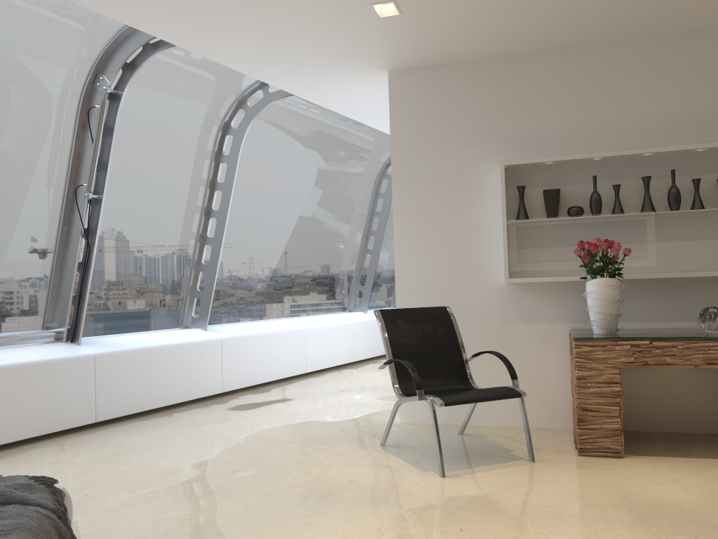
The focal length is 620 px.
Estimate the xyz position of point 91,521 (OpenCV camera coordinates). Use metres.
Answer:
(-1.33, 1.25, 3.09)

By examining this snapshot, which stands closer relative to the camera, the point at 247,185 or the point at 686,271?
the point at 686,271

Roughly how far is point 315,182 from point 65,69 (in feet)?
12.4

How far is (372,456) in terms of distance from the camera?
4110 mm

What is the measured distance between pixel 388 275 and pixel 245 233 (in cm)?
391

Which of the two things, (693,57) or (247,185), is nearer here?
(693,57)

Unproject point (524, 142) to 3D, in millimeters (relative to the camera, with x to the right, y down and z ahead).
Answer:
(1288, -983, 4829)

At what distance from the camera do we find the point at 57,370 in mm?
4958

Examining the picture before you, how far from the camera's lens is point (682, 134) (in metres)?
4.50

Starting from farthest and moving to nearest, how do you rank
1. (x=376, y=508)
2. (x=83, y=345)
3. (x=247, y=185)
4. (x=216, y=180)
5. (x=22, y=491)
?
1. (x=247, y=185)
2. (x=216, y=180)
3. (x=83, y=345)
4. (x=376, y=508)
5. (x=22, y=491)

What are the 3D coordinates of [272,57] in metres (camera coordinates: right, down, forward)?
(-0.67, -1.62, 4.78)

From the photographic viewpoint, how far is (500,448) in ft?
13.8

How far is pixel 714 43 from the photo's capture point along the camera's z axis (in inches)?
175

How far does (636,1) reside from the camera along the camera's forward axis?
4.01 m

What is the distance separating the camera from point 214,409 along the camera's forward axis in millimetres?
5932

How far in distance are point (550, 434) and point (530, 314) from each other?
897mm

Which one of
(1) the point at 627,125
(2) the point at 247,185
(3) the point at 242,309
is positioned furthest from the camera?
(3) the point at 242,309

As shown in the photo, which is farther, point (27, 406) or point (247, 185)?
point (247, 185)

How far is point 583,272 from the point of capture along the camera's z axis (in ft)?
14.8

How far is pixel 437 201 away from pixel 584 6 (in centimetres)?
173

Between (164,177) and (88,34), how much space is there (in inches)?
62.8

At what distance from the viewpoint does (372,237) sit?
9.91m

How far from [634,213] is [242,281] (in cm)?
457
